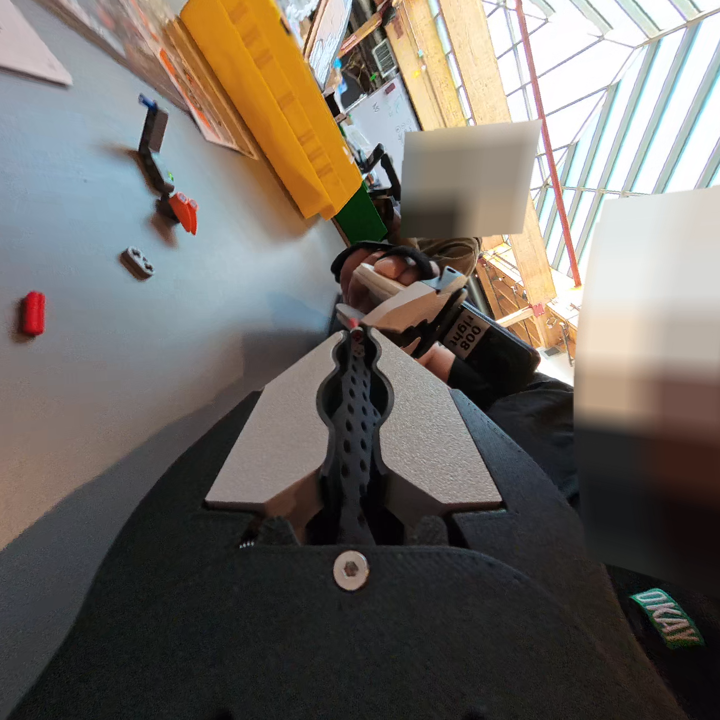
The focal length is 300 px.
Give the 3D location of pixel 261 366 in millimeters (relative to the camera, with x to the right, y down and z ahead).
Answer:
(-69, 4, 212)

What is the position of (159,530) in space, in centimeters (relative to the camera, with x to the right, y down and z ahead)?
(-4.0, 3.4, 6.0)

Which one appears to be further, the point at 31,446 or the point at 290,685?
the point at 31,446

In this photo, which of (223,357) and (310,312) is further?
(310,312)

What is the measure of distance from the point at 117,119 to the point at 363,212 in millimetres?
665

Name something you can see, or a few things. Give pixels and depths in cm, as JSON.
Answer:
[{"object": "small grey beam", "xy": [137, 263], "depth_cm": 15.0}, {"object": "green bin", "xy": [360, 218], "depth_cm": 79.8}, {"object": "grey table", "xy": [202, 296], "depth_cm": 18.8}]

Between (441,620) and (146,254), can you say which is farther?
(146,254)

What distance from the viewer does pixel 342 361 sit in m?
0.121

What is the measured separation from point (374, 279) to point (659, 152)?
23.842 ft

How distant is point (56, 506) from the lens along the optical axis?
9.0cm

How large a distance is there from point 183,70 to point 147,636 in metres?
0.451

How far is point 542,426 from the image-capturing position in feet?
1.206

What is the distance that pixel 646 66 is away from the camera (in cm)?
464.4

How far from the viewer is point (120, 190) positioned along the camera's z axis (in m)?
0.165

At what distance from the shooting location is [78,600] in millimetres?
85

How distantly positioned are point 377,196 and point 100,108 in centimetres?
103.5

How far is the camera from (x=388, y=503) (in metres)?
0.073

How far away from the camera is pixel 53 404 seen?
0.326ft
